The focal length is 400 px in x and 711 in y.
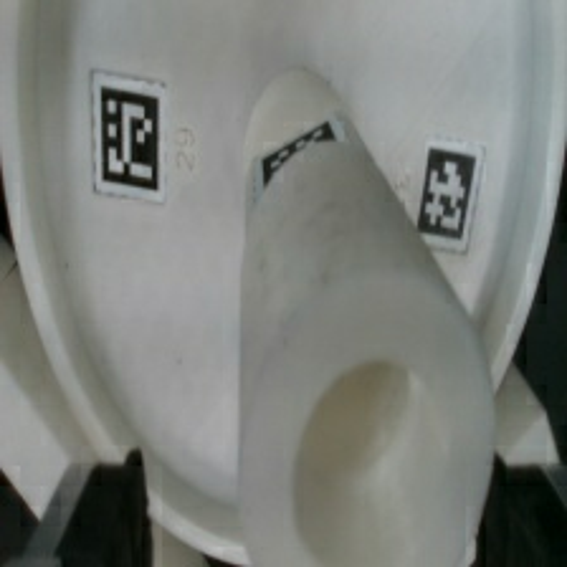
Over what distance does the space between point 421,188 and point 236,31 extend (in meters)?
0.080

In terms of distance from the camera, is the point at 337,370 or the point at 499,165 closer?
the point at 337,370

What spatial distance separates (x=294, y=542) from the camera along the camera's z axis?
0.216 ft

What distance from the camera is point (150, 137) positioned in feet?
0.482

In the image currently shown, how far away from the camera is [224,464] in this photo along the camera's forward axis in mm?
181

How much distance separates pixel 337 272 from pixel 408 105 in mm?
107

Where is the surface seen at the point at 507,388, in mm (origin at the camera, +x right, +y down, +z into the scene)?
(96, 27, 175)

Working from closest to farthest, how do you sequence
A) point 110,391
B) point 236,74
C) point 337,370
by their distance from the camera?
point 337,370
point 236,74
point 110,391

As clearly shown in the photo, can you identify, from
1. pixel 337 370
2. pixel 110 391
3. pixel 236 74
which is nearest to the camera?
pixel 337 370

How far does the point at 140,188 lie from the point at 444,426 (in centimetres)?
12.2

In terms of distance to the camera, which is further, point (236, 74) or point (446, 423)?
point (236, 74)

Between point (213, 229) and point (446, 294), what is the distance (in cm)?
11.0

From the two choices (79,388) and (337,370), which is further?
(79,388)

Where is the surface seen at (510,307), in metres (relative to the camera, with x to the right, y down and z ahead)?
(0.092, 0.007, 0.165)

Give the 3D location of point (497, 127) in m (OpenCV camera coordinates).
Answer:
(0.083, -0.033, 0.158)

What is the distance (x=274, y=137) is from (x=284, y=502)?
72mm

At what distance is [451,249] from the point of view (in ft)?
0.552

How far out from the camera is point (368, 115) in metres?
0.153

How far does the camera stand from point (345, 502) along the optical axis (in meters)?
0.074

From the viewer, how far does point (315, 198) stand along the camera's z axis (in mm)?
75

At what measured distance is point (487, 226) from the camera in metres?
0.167

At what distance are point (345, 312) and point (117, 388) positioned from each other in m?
0.135

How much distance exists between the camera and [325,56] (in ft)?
0.481
